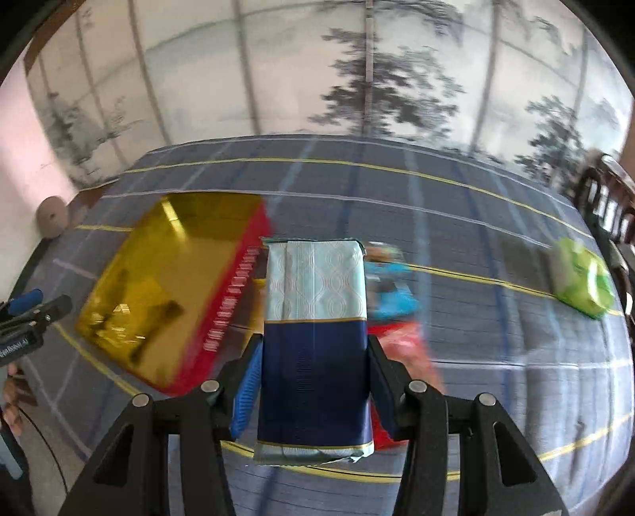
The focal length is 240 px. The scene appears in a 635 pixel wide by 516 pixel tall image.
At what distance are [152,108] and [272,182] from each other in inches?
42.00

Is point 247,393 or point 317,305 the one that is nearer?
point 247,393

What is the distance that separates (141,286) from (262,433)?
0.269m

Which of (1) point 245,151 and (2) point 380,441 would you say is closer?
(2) point 380,441

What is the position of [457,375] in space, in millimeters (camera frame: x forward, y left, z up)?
(183, -133, -93)

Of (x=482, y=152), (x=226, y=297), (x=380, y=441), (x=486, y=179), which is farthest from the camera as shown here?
(x=482, y=152)

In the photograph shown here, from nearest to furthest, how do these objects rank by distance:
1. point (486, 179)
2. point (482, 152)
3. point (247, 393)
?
point (247, 393) < point (486, 179) < point (482, 152)

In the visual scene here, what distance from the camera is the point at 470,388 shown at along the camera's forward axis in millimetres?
173

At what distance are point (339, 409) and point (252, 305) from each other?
17.0cm

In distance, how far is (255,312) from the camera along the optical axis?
0.236m

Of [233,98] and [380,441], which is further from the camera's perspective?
[233,98]

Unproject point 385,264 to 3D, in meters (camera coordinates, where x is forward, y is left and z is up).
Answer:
(0.237, -0.073, 0.010)

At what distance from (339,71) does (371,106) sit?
18.2cm

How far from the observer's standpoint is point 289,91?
2.504ft

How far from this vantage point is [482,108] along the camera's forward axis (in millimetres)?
629

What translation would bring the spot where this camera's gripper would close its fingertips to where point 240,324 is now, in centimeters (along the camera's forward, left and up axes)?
(10.0, 7.2, -1.3)

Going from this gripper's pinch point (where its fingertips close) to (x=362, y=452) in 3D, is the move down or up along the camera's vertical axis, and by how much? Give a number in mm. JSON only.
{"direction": "down", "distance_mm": 37}

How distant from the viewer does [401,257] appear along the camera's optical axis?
267 mm

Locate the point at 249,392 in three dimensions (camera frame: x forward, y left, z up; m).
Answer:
(0.083, 0.024, -0.045)

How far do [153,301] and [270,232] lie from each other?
171 millimetres

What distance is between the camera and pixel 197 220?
0.326 meters

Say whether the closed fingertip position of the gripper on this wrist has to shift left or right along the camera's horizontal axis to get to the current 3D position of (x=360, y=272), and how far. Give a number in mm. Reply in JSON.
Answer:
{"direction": "right", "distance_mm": 24}

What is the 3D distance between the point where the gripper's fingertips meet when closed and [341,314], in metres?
0.027

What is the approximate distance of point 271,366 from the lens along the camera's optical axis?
0.103m

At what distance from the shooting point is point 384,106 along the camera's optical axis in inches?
28.87

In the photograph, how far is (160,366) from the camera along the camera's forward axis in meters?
0.203

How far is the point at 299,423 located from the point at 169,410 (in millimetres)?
53
